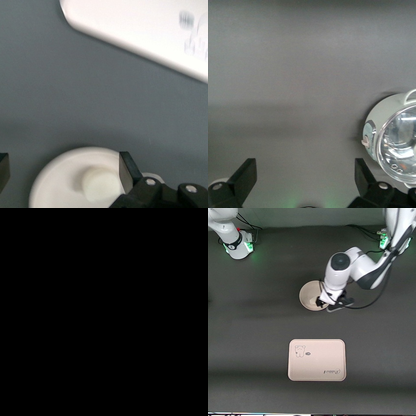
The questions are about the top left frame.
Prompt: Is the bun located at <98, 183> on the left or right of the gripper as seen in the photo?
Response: Right

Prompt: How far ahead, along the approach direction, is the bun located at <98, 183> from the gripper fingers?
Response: 0.146 m

